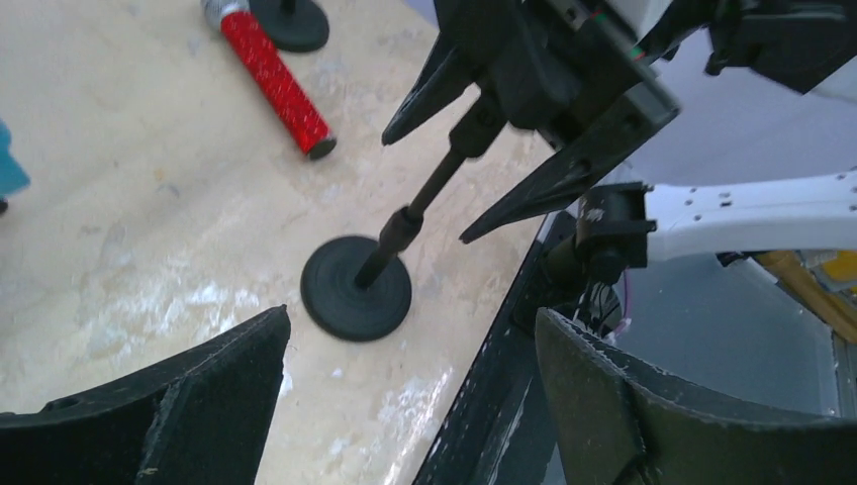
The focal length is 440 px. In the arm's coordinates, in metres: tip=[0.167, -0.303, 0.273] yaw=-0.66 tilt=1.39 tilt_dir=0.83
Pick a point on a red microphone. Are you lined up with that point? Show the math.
Red microphone: pixel (287, 100)
Going straight down, the gripper lands at: (300, 425)
Offset right in the picture ≈ -0.067 m
Offset up in the picture ≈ 0.313 m
Picture right, in the arm's axes = (cos(yaw), sin(yaw)) = (cos(-0.66), sin(-0.66)) = (0.790, -0.613)
Picture up, in the arm's axes = (-sin(yaw), cos(yaw)) = (0.613, 0.790)
Move = offset right · picture right + offset up · picture up = -0.067 · (0.790, -0.613) + 0.313 · (0.613, 0.790) = (0.139, 0.288) m
New position = tip + move = (0.167, -0.303) + (0.139, 0.288) = (0.306, -0.015) m
Length of the move = √(0.139² + 0.288²) = 0.320 m
Lined up (within 0.02 m)? 0.320 ≥ 0.02, so no
